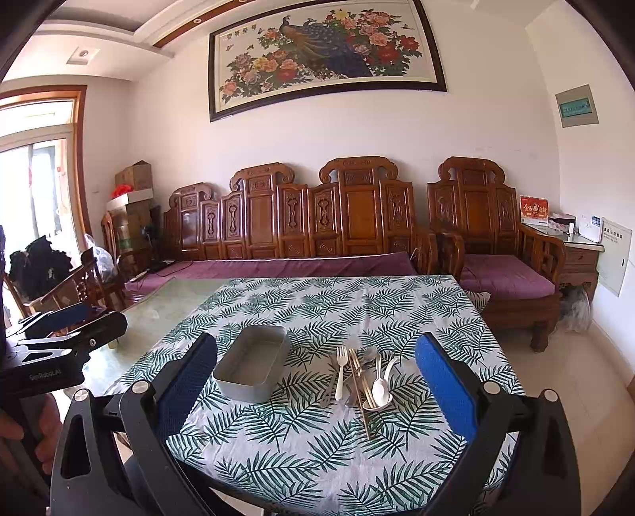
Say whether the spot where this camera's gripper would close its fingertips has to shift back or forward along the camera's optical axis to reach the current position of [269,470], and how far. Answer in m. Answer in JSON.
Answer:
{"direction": "forward", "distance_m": 0.152}

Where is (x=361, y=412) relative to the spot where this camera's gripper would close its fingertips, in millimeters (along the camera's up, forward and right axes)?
(-222, 250, 80)

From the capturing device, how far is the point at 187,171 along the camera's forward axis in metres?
1.817

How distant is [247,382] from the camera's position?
1.576 ft

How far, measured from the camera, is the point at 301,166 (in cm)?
162.3

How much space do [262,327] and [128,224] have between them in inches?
74.55

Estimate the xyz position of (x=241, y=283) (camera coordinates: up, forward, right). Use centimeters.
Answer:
(-6.9, 102.6, -32.5)

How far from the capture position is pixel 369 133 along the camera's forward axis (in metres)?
1.440

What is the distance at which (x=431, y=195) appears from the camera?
1.426 metres

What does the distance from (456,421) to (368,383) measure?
0.426 m

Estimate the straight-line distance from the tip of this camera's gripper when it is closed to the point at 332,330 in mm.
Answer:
540

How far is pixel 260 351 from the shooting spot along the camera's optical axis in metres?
0.580

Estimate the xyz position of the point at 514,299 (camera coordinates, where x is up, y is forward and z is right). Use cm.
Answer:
(-14.6, 85.0, 91.7)

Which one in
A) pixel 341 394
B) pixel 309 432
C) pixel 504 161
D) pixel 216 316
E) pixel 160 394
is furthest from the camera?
pixel 504 161

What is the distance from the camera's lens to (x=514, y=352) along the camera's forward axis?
0.832m

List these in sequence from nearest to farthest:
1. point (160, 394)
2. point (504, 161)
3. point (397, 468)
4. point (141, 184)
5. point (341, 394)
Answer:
point (160, 394) → point (397, 468) → point (341, 394) → point (504, 161) → point (141, 184)

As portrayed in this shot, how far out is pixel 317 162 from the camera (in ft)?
5.209

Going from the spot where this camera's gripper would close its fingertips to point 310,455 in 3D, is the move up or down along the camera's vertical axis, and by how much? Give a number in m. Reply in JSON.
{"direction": "down", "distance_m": 0.265}

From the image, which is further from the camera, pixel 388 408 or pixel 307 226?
pixel 307 226

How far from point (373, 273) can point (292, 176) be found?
89.2 cm

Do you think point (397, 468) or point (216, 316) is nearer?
point (397, 468)

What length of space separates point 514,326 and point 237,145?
2.149 m

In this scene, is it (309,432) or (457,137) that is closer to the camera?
(309,432)

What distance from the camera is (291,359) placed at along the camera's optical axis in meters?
0.553

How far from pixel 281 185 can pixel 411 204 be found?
895 mm

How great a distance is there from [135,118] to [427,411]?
125.52 inches

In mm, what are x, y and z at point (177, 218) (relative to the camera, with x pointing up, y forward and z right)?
(445, 1916, -1250)
